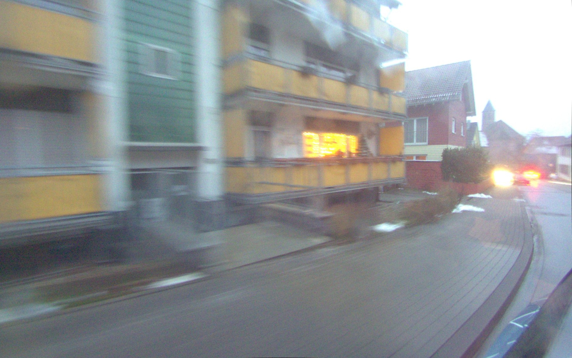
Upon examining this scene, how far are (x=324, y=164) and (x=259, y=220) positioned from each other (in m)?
4.16

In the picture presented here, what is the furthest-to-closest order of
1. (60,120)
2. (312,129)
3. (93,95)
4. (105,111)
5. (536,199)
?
(536,199)
(312,129)
(105,111)
(60,120)
(93,95)

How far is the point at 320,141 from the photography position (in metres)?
12.4

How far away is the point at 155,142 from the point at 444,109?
20440 mm

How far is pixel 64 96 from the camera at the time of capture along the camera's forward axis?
21.9ft

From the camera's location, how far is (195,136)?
8896 millimetres

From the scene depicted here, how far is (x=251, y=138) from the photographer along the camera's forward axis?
10.5m

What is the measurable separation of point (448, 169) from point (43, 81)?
2056 centimetres

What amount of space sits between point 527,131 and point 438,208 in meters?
93.3

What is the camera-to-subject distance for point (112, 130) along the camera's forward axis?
24.1ft

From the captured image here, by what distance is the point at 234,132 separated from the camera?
8712 mm

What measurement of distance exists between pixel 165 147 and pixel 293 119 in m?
5.05

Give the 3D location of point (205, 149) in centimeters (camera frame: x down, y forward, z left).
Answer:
(-75, 896, 233)

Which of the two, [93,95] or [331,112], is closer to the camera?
[93,95]

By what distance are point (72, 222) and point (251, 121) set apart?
5.89m

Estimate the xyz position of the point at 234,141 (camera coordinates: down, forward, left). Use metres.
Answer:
(-0.98, 8.80, 1.44)

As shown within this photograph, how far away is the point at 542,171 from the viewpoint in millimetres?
67863

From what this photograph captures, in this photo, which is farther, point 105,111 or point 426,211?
point 426,211

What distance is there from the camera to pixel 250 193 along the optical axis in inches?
323

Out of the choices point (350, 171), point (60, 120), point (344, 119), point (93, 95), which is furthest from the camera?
point (344, 119)

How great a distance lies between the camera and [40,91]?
6.38 m

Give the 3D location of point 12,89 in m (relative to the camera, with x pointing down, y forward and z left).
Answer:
(-1.70, 6.07, 5.54)

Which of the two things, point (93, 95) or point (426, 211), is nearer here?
point (93, 95)
